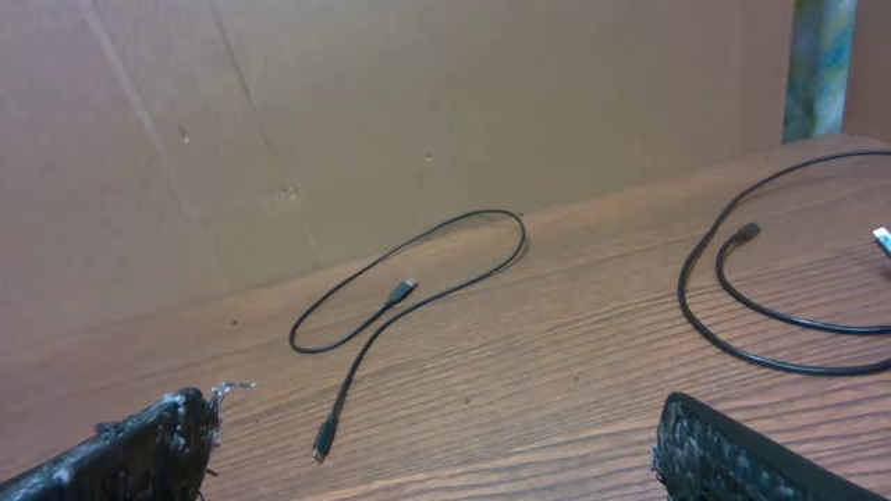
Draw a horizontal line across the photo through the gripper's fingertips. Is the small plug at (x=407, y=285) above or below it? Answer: In the photo, the small plug at (x=407, y=285) is above the gripper's fingertips.
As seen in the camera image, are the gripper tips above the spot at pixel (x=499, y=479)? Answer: Yes.
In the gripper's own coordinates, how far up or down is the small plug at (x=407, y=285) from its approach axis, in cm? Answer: Move 18.5cm down.
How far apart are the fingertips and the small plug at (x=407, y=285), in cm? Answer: That's about 43.1cm.
